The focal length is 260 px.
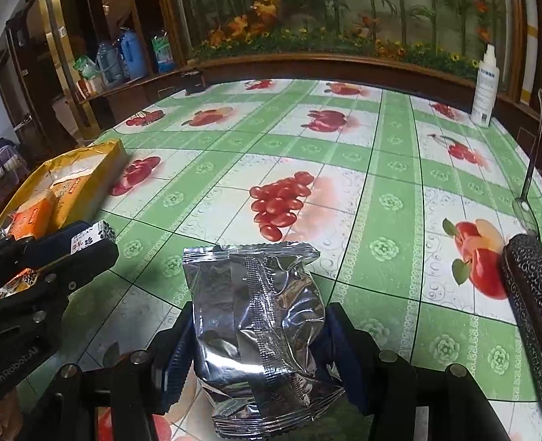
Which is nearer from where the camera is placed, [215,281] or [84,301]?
[215,281]

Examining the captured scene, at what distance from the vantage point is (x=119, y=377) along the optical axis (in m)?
0.057

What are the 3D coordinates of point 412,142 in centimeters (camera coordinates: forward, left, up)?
(29.5, -18.8, 10.7)

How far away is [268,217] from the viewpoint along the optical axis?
21.3cm

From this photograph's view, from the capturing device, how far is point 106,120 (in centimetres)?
172.6

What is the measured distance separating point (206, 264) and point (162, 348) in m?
0.049

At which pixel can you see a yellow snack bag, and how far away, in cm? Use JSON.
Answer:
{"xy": [87, 166], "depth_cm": 33.8}

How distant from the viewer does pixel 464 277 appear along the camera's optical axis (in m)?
0.148

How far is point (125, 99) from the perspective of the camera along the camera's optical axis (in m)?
1.339

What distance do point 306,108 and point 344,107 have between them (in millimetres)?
67

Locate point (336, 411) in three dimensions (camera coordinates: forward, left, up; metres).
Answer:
(0.103, -0.036, -0.098)

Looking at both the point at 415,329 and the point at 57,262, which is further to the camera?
the point at 415,329

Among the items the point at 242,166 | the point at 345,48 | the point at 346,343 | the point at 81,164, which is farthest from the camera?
the point at 345,48

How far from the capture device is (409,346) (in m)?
0.123

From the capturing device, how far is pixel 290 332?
9.2 cm

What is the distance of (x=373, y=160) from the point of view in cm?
26.7

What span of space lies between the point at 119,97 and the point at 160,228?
1656 mm

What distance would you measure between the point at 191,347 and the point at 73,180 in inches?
11.14
